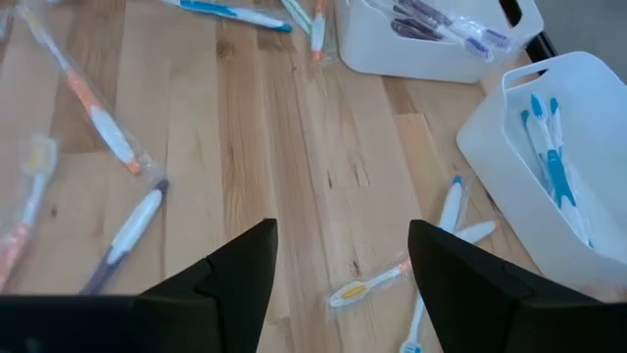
The depth of the yellow-orange toothbrush at (367,285) is twenty-five centimetres.
In this image, the depth of the spot at pixel (38,198) is roughly twenty-three centimetres.
The camera depth at the spot at pixel (543,255) is twenty-eight centimetres.
